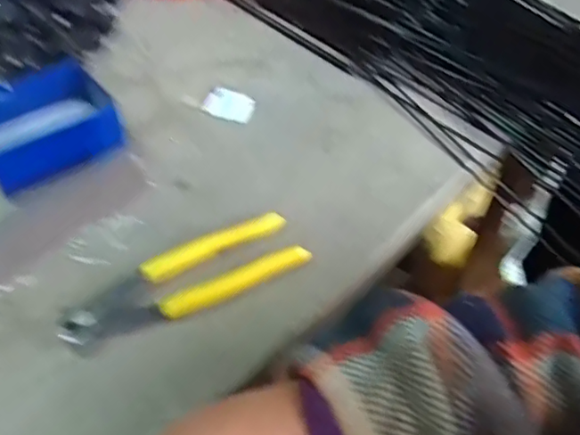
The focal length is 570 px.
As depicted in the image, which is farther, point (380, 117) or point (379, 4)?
point (379, 4)

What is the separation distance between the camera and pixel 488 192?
465mm

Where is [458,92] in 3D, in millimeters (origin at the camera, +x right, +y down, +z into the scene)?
(161, -120, 542)

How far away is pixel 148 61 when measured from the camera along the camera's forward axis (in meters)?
0.595

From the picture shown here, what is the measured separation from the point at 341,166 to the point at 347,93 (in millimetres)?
107

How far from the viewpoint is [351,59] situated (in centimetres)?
58.7

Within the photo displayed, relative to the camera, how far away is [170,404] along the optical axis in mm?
330

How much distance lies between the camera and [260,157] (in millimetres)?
493

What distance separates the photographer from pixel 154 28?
627 millimetres

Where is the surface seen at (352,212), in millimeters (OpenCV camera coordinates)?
(49, -4, 445)

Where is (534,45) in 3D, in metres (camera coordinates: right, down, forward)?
(0.236, -0.166, 0.546)

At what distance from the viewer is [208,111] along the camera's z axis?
20.62 inches

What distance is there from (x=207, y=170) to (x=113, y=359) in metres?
0.179

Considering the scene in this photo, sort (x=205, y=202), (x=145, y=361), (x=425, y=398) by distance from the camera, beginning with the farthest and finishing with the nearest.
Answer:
(x=205, y=202), (x=145, y=361), (x=425, y=398)

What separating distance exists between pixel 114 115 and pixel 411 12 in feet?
1.059

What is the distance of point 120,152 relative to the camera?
1.545 ft

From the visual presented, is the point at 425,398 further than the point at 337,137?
No

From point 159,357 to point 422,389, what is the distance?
179 millimetres

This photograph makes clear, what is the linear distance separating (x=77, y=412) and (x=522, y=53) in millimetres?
486

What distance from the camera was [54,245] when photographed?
1.374ft

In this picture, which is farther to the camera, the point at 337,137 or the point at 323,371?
the point at 337,137

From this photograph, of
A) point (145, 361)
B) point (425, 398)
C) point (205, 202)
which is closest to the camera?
point (425, 398)

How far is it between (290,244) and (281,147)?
0.404 ft
